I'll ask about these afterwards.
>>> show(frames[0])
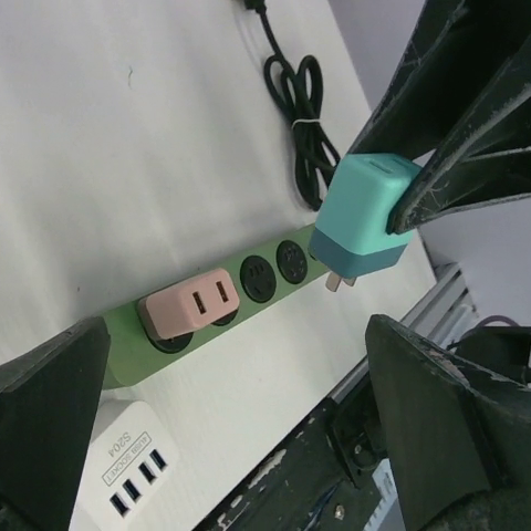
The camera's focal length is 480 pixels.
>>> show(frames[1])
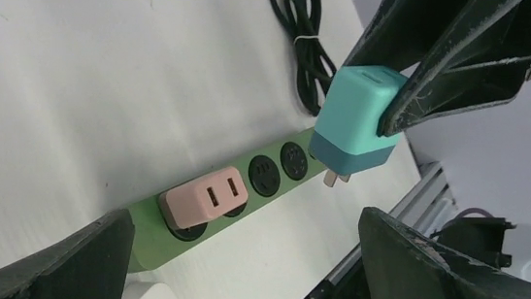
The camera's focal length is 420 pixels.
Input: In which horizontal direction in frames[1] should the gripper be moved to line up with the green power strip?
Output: left
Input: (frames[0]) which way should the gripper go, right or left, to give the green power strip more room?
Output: right
